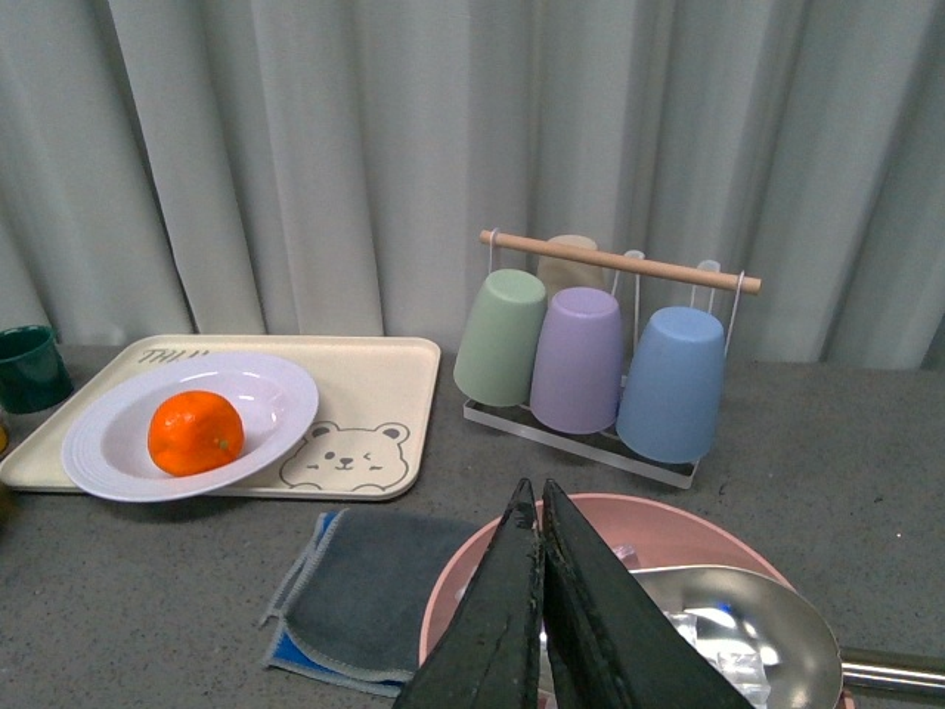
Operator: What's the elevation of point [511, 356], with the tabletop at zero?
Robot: Around 10.7cm.
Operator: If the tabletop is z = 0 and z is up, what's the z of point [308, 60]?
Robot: Around 32.6cm.
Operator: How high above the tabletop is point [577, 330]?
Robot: Around 14.7cm.
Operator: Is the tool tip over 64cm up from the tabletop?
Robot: No.
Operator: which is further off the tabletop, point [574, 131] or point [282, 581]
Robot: Point [574, 131].
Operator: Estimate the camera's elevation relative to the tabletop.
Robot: Around 36.0cm.
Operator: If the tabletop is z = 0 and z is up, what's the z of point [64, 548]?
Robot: Around 0.0cm.
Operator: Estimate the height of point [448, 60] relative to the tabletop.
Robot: Around 32.5cm.
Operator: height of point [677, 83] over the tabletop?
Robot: Around 30.1cm.
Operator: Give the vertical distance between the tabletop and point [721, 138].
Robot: Around 25.2cm.
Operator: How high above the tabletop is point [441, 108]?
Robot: Around 28.2cm.
